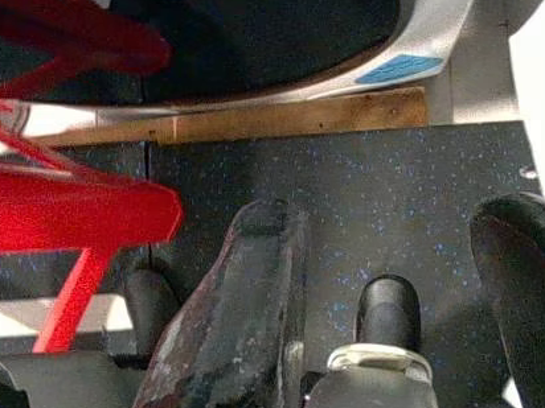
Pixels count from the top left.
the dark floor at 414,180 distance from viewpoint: 62.1 cm
